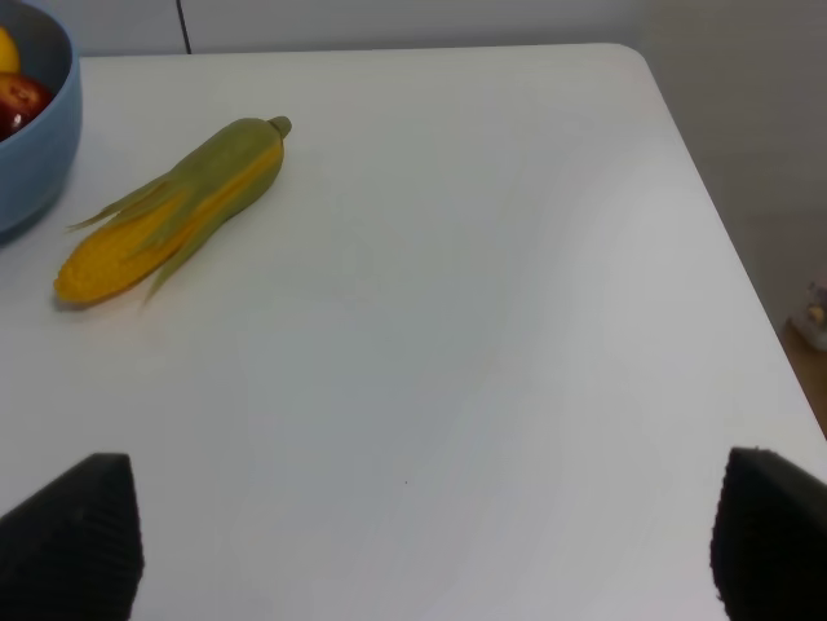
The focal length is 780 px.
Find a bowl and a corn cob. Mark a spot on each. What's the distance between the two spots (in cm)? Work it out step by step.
Bowl: pixel (39, 154), depth ≈ 45.5 cm
Corn cob: pixel (164, 220), depth ≈ 48.0 cm
Gap in the image plane ≈ 7.3 cm
Depth gap = 48.0 - 45.5 = 2.5 cm
Total distance = sqrt(gap in the image plane^2 + depth gap^2) = sqrt(7.3^2 + 2.5^2) = 7.7 cm
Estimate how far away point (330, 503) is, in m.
0.405
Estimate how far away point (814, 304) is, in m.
1.073
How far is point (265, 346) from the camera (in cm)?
46.8
